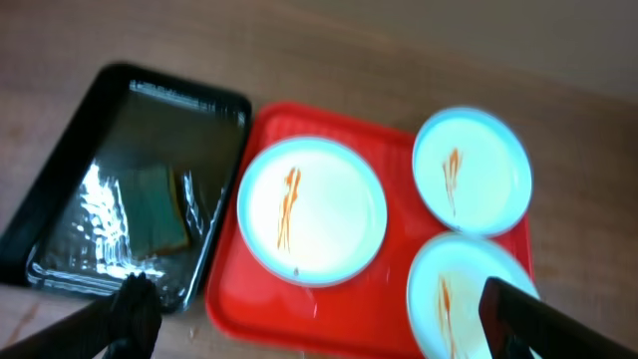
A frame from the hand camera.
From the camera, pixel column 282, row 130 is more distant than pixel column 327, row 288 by 2.5 inches.
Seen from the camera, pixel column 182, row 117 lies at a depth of 16.5 inches.
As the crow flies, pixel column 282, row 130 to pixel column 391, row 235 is 8.0 inches.
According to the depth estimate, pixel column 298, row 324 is 14.1 inches from the camera.
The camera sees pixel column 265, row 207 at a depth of 15.5 inches.
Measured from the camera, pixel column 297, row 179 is 16.4 inches away.
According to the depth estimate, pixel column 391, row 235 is 16.5 inches from the camera.
